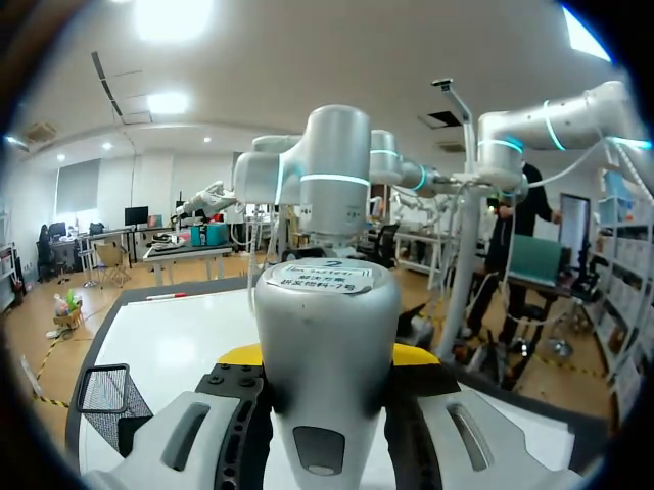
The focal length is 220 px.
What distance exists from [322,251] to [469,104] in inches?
122.80

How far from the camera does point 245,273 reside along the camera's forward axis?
10.452 ft

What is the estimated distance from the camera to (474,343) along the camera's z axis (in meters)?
1.07

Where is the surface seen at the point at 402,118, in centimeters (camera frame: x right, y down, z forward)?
(112.1, -215.5, 287.1)

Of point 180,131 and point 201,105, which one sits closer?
point 201,105

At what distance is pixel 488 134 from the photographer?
35.2 cm

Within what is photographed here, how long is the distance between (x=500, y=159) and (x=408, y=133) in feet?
12.45

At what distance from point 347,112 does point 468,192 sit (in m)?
0.78

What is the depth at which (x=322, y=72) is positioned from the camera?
1853 millimetres

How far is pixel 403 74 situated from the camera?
66.23 inches

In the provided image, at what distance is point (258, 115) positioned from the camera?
9.723 ft

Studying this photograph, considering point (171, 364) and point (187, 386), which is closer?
point (187, 386)

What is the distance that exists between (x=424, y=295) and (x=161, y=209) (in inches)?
208.55

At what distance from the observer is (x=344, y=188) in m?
0.27

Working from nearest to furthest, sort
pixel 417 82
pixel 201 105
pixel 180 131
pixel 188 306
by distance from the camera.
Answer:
1. pixel 188 306
2. pixel 417 82
3. pixel 201 105
4. pixel 180 131

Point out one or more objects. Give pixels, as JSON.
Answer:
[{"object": "probe", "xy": [325, 348]}]

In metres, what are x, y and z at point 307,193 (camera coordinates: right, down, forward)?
(-0.034, -0.080, 0.283)

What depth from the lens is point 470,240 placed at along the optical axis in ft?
2.77
